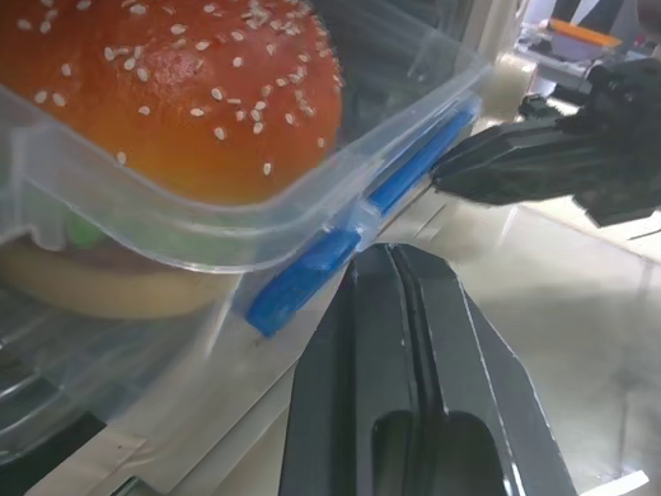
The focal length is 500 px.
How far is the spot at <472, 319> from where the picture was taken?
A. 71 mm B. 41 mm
A
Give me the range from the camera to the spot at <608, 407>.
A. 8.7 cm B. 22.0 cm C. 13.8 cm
B
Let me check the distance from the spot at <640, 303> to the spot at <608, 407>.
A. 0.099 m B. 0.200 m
A
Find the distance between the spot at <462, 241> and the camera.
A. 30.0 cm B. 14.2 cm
A
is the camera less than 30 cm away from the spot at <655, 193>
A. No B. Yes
B
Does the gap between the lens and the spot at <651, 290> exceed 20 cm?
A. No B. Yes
B
